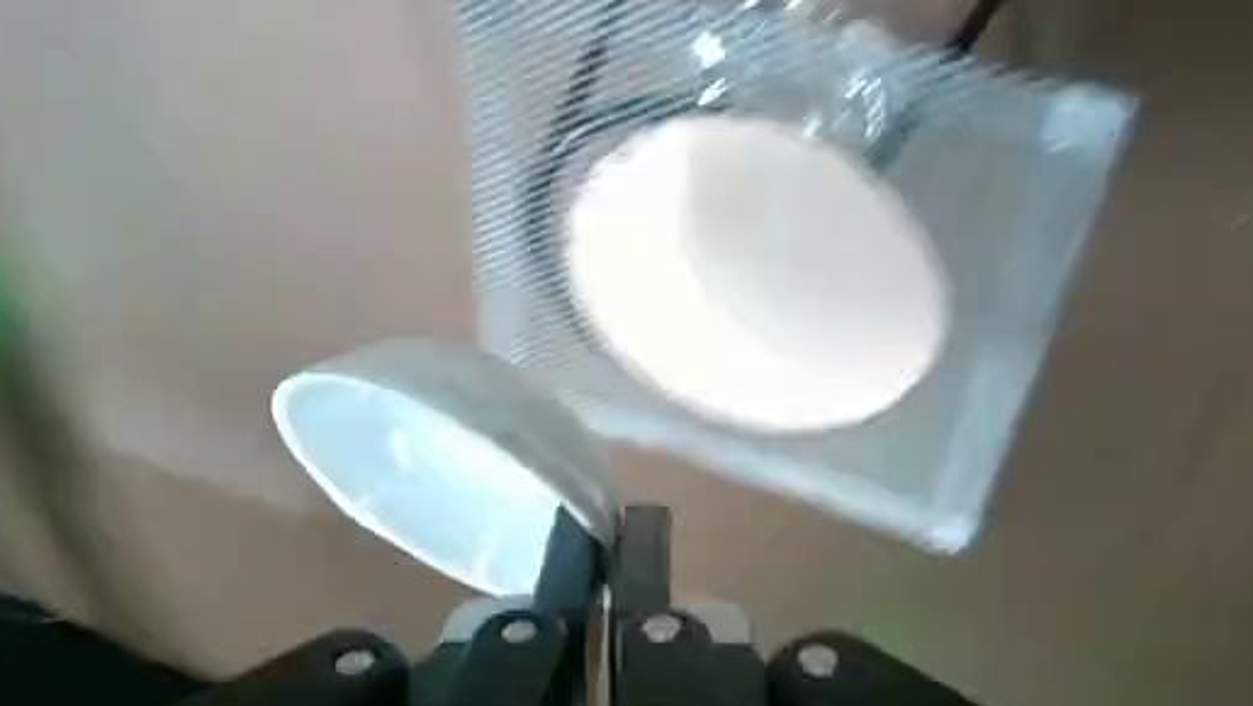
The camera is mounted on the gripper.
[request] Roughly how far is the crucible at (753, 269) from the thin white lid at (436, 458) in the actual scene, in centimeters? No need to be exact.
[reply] 7cm
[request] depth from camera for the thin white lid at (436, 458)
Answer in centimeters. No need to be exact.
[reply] 17cm
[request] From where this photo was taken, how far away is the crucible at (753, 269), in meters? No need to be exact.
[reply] 0.20m
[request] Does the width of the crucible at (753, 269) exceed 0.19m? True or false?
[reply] false
